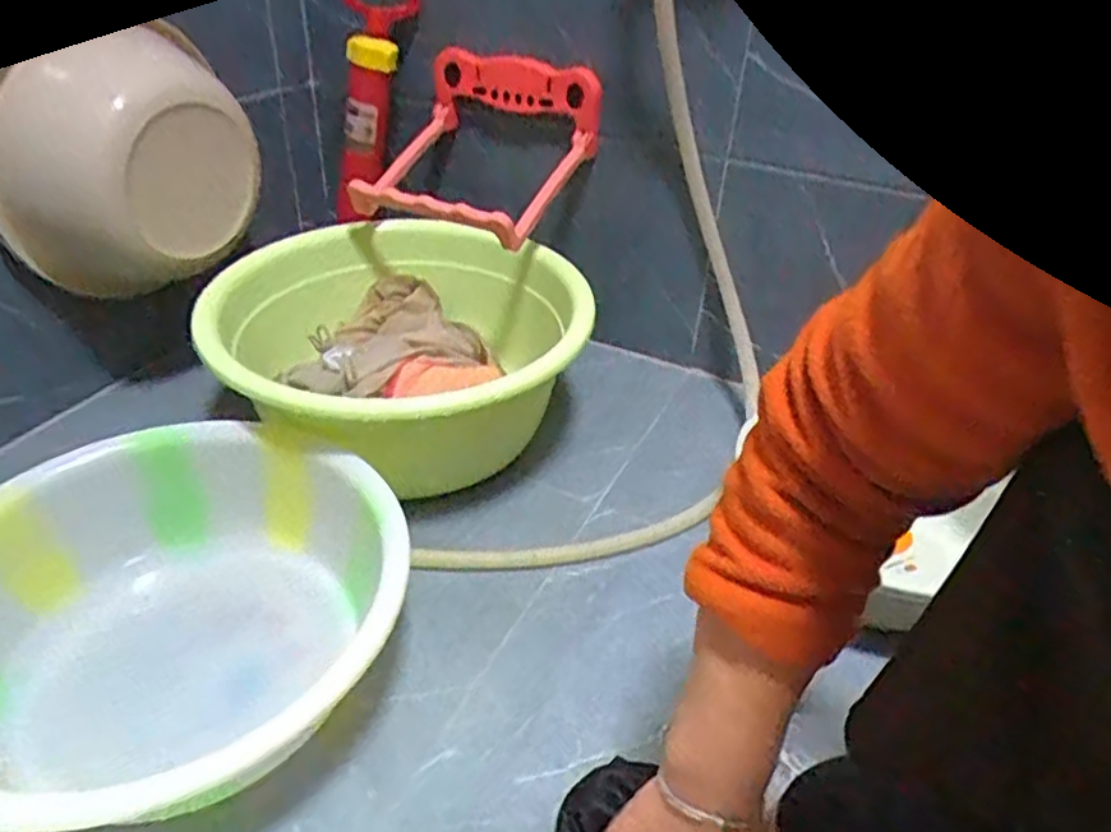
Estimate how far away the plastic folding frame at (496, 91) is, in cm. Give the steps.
Opposite edges: (354, 210), (597, 77)
True size ≈ 32.6 cm
Apparent size = √((597 − 354)² + (210 − 77)²) = 277 px
Focal length ≈ 770 px
Depth = focal length × true size ÷ apparent size = 770 × 32.6 ÷ 277 = 90.6 cm
